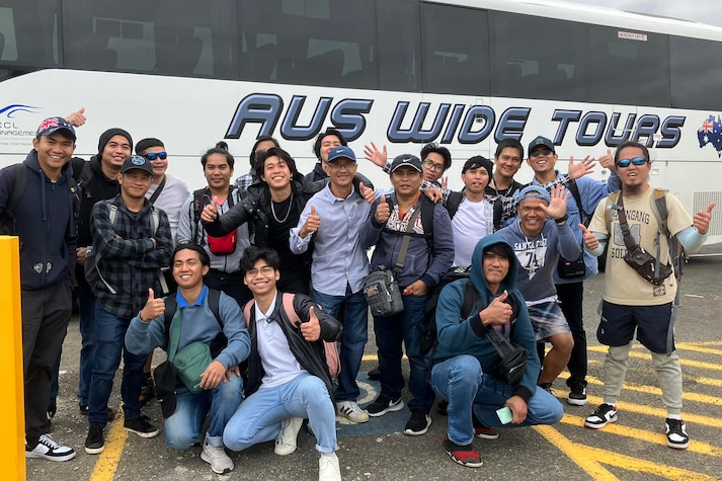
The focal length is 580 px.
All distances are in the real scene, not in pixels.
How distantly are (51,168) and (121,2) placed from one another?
3.41 m

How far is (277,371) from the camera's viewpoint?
3222 millimetres

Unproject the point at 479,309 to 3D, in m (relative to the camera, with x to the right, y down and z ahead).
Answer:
(0.65, 0.38, 3.22)

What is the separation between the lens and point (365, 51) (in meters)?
6.75

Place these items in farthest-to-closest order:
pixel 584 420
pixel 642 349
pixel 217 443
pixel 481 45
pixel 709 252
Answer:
pixel 709 252 → pixel 481 45 → pixel 642 349 → pixel 584 420 → pixel 217 443

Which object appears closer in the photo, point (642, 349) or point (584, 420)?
point (584, 420)

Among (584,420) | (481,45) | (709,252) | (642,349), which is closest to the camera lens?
(584,420)

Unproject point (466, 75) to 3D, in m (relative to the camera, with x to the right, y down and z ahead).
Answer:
(1.34, -2.11, 7.39)

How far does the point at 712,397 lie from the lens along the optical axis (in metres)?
4.18

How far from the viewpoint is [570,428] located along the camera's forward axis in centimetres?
363

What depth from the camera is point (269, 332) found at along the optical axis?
10.6 ft

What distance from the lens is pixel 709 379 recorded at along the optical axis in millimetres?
4549

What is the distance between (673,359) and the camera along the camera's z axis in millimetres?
3430

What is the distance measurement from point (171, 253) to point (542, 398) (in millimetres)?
2254

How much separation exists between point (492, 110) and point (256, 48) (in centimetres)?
320

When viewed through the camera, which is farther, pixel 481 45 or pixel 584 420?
pixel 481 45

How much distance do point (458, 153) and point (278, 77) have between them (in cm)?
249

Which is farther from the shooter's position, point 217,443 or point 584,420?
point 584,420

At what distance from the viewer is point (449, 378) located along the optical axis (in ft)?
10.4

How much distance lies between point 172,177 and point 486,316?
235 centimetres

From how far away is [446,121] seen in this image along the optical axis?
7.26 m

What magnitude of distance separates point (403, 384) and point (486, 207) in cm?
132

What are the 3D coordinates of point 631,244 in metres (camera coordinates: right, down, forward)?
(1.58, 0.02, 3.45)
